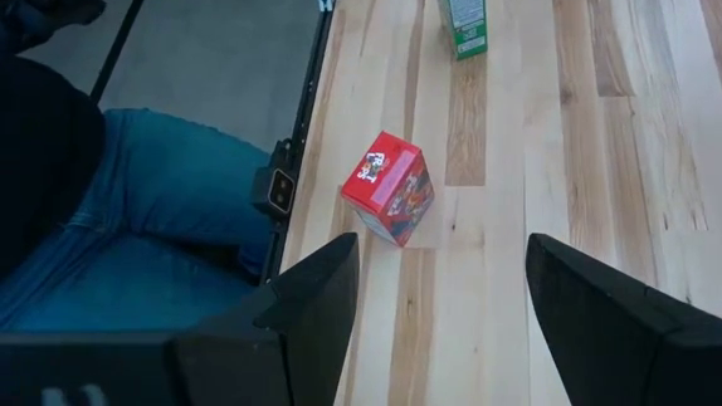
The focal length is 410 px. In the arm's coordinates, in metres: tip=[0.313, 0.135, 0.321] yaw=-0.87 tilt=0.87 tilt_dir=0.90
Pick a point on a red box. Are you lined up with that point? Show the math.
Red box: pixel (386, 190)
Where the gripper would land if lowered vertically: (495, 359)
Error right in the picture: about -0.075 m
Error up in the picture: about 0.126 m
Picture right, in the arm's axes = (cos(yaw), sin(yaw)) = (cos(-0.87), sin(-0.87)) = (0.645, -0.764)
Picture up, in the arm's axes = (-sin(yaw), cos(yaw)) = (0.764, 0.645)
Move = error right * picture right + error up * picture up = -0.075 * (0.645, -0.764) + 0.126 * (0.764, 0.645) = (0.048, 0.139) m
New position = tip + move = (0.313, 0.135) + (0.048, 0.139) = (0.361, 0.274) m
Distance to move = sqrt(0.048^2 + 0.139^2) = 0.147 m
Lined up (within 0.02 m)? 0.147 >= 0.02, so no
